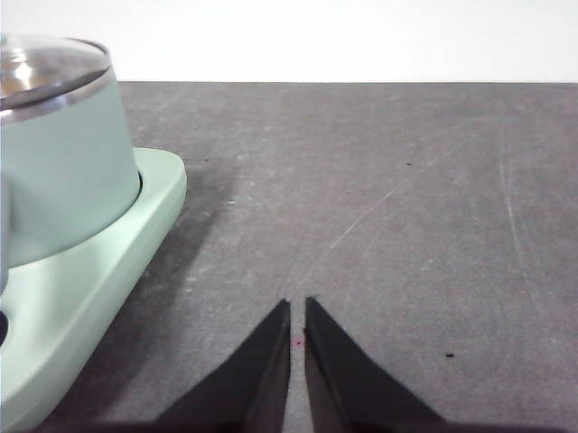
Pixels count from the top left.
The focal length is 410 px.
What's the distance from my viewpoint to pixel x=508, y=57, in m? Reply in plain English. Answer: Pixel x=508, y=57 is at a depth of 0.628 m.
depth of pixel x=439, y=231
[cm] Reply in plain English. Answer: Along the camera's viewing axis, pixel x=439, y=231 is 34.4 cm out.
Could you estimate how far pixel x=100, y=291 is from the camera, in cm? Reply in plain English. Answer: The distance from the camera to pixel x=100, y=291 is 22.1 cm.
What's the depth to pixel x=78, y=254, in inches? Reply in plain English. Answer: Pixel x=78, y=254 has a depth from the camera of 9.4 in.
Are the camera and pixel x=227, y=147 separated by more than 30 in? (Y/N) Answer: N.
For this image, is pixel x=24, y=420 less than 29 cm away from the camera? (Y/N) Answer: Y.
